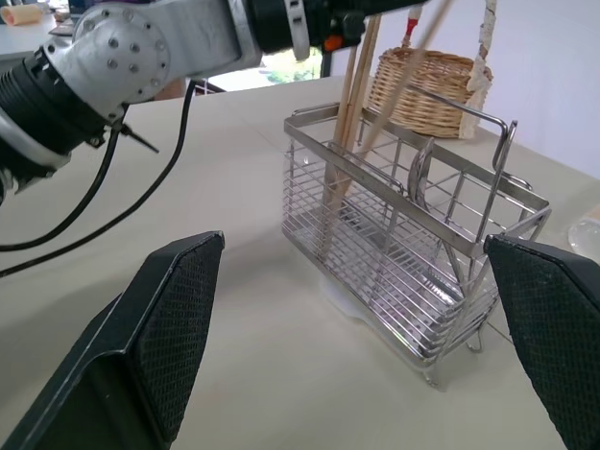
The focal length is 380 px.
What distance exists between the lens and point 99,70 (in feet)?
0.70

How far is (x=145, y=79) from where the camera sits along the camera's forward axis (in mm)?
226

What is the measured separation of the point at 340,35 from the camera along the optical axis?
0.761 ft

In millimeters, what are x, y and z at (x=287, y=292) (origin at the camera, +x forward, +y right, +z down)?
(352, -12, 63)

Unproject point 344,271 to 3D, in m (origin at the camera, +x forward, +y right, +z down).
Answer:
(0.346, 0.040, 0.042)

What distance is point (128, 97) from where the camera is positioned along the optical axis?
231mm

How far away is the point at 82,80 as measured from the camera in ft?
0.70

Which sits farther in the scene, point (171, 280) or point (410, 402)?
point (410, 402)

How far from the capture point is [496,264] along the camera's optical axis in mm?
98

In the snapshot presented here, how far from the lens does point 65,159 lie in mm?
247

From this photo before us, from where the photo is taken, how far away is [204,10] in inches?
8.58

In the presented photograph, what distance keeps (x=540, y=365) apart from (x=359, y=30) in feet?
0.70

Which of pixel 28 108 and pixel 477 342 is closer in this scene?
pixel 28 108

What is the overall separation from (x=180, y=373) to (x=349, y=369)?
244 millimetres

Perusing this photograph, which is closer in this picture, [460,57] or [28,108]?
[28,108]

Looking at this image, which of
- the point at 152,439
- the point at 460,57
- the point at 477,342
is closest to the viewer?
the point at 152,439

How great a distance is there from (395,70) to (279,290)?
495mm

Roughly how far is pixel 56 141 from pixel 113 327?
8.61 inches

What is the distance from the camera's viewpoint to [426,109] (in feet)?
2.07

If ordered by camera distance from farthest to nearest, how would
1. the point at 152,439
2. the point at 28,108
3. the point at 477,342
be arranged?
the point at 477,342 → the point at 28,108 → the point at 152,439

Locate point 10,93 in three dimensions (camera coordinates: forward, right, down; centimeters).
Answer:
(21.3, -16.6, -7.6)

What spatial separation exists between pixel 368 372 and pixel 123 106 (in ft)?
0.84

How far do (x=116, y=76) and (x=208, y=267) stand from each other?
0.18 metres
